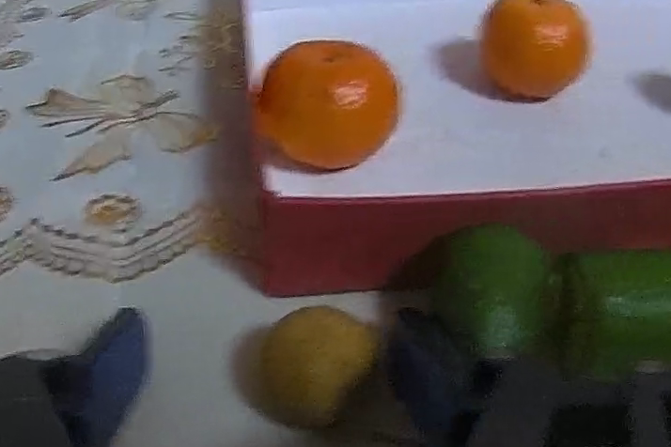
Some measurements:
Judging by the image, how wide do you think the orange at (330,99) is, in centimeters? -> 4.5 centimeters
